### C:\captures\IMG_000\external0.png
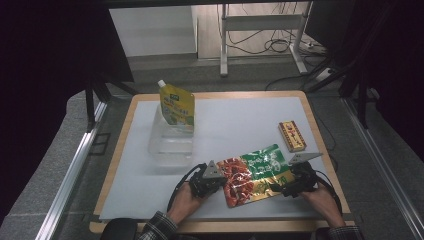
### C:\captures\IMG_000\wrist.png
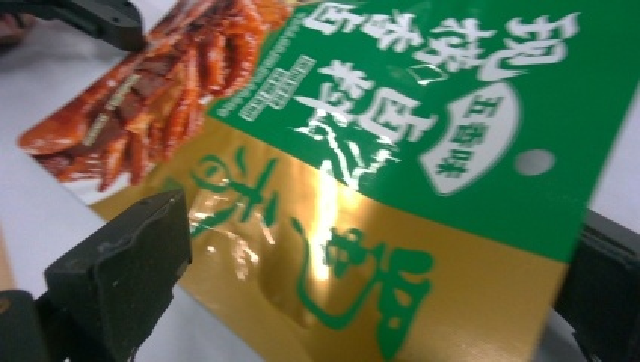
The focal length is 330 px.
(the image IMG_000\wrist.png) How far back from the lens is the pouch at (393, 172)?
around 10.9 cm
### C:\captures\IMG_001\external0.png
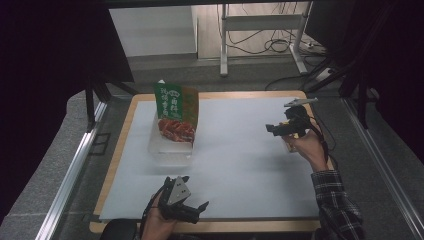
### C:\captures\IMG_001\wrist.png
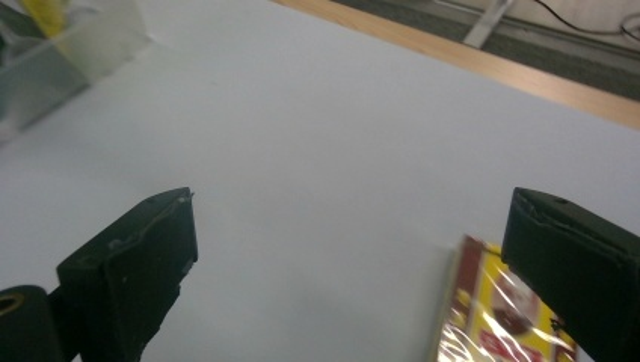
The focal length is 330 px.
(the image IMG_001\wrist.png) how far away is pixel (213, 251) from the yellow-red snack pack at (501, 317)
around 16.4 cm
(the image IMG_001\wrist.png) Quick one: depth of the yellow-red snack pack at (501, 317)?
around 15.8 cm
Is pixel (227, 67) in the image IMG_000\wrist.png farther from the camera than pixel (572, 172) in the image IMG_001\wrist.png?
no
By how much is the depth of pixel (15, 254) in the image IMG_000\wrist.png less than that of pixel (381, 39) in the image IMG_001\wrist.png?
16.8 cm
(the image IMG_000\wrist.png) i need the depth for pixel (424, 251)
around 9.6 cm
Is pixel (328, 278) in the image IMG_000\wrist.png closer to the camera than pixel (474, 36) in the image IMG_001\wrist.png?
yes
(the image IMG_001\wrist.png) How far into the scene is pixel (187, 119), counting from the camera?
around 26.9 cm
